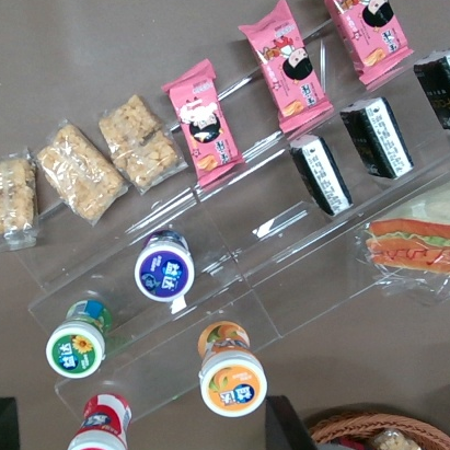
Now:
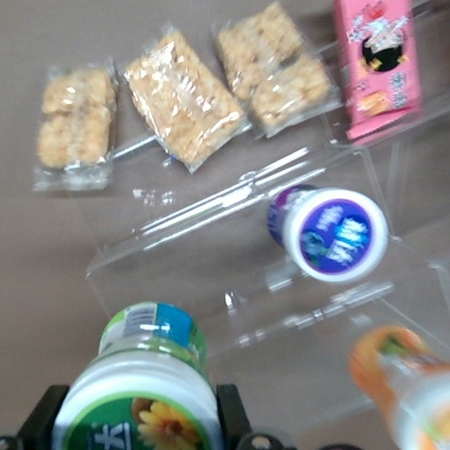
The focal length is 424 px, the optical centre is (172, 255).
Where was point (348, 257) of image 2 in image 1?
[173, 285]
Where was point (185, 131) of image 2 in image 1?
[84, 197]
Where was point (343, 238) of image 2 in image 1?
[168, 274]
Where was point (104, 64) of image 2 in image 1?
[22, 153]
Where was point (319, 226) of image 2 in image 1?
[151, 269]
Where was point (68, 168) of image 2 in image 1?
[6, 235]
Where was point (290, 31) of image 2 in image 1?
[146, 116]
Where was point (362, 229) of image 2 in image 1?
[178, 267]
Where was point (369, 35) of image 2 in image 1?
[193, 119]
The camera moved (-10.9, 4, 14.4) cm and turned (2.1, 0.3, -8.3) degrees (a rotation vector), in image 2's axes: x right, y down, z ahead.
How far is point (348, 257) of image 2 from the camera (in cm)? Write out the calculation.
Match in image 1: (173, 285)
Lens distortion: small
Corrected for the turn = (173, 285) rotated by (-2.1, -0.3, 8.3) degrees = (165, 300)
Disparity in x = 165 − 348 = -183 px
Pixels from centre = 165 − 172 = -7 px
Depth = (focal length × move right − pixels from centre × move ahead) ÷ disparity = (424 × (-10.9) − (-7) × 14.4) ÷ (-183) = (-4621.6 − (-100.8)) ÷ (-183) = -4520.8 ÷ (-183) = 24.7 cm
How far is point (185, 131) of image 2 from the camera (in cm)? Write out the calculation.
Match in image 1: (84, 197)
Lens distortion: small
Corrected for the turn = (84, 197) rotated by (-2.1, -0.3, 8.3) degrees = (90, 200)
Disparity in x = 90 − 185 = -95 px
Pixels from centre = 90 − 172 = -82 px
Depth = (focal length × move right − pixels from centre × move ahead) ÷ disparity = (424 × (-10.9) − (-82) × 14.4) ÷ (-95) = (-4621.6 − (-1180.8)) ÷ (-95) = -3440.8 ÷ (-95) = 36.2 cm
